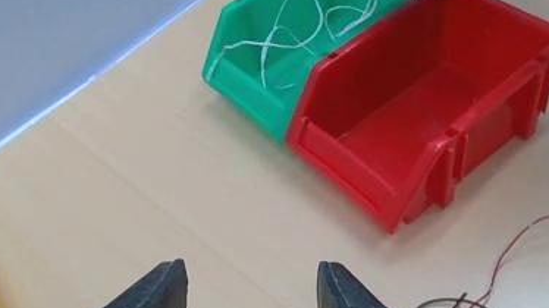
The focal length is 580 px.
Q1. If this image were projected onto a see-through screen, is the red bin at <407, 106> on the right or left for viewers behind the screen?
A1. left

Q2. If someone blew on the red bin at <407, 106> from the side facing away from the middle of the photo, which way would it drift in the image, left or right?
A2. left

